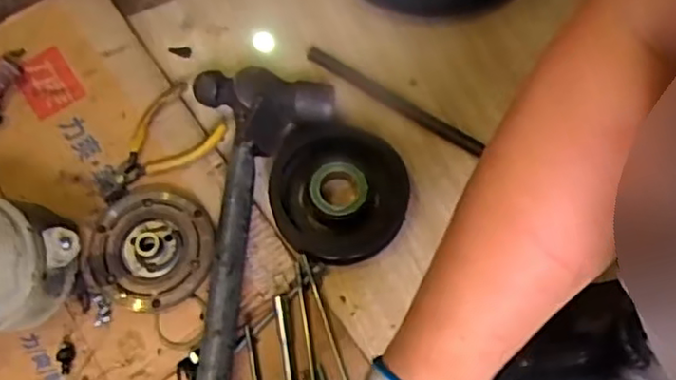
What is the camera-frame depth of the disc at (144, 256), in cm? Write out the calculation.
Opposite edges: (88, 249), (212, 248)
Actual size across the view ≈ 9.8 cm
Apparent size = √((212 − 88)² + (249 − 248)²) = 124 px
Focal length ≈ 660 px
Depth = focal length × actual size ÷ apparent size = 660 × 9.8 ÷ 124 = 52.2 cm
